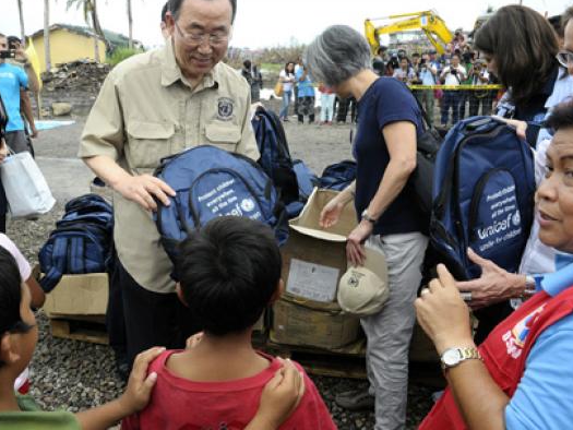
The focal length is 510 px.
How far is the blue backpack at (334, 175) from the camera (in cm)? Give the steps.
Endpoints: (319, 177), (355, 177)
Real span ≈ 27.5 cm
Span in the image = 355 - 319 = 36 px
Depth = focal length * real span / span in the image = 510 * 27.5 / 36 = 389.6 cm
